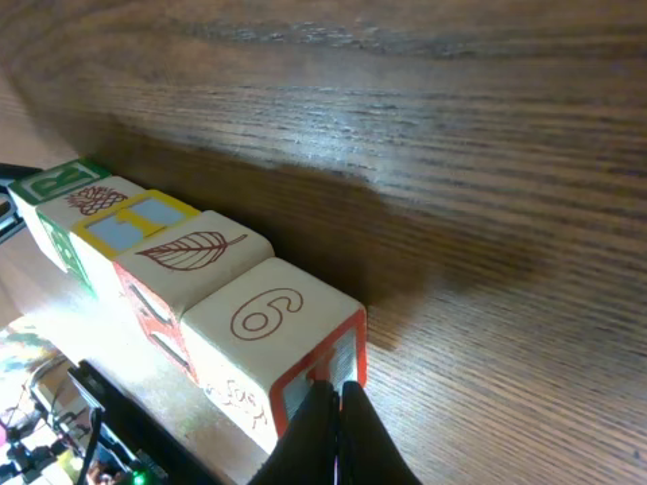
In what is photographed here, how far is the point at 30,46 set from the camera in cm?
16.7

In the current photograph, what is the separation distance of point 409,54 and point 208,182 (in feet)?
0.254

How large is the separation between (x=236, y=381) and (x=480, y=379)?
0.171 feet

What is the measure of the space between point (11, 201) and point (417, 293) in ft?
0.567

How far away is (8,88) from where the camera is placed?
0.682 ft

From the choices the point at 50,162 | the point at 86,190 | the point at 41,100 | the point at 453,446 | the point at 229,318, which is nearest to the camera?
the point at 229,318

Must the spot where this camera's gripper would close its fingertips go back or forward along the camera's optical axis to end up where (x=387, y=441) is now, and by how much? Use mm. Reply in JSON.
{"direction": "back", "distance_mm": 29}

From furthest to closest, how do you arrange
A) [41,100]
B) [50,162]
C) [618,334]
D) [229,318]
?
[50,162]
[41,100]
[229,318]
[618,334]

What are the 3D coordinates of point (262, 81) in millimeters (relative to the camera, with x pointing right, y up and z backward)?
(-13, 35, -94)

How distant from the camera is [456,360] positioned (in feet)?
0.318

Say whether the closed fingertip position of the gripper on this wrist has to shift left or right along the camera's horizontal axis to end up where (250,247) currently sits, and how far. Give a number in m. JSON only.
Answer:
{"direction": "left", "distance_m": 0.020}

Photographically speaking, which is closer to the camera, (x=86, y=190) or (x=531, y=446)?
(x=531, y=446)

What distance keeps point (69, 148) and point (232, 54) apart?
0.133 meters

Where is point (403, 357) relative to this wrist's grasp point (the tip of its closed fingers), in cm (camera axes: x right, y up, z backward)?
(1.8, 0.6, -1.4)

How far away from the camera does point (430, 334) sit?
0.321ft

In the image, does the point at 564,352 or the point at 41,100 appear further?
the point at 41,100

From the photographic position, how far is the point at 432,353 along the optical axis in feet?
0.331

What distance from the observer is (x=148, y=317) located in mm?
111

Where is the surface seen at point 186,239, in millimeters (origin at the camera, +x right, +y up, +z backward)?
(-35, 1, -114)

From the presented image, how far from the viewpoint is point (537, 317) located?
0.254 ft

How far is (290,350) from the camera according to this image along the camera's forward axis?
0.085 metres

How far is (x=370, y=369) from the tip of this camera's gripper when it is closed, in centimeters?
2.9

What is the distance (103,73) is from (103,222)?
4.9 centimetres

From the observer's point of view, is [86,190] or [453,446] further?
[86,190]

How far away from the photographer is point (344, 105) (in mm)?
83

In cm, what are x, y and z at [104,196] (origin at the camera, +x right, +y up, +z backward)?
(-7.2, 1.5, -14.6)
